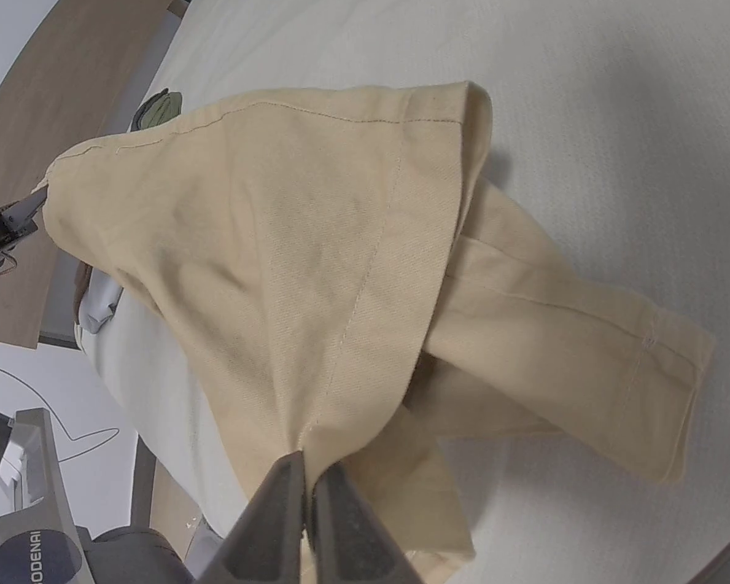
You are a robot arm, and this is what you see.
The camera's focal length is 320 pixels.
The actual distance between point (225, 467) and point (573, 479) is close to 0.207 m.
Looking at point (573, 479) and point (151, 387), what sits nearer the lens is point (573, 479).
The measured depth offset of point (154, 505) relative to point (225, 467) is 0.786 m.
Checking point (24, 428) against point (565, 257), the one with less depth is point (565, 257).
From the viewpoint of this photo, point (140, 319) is 0.343 m away.
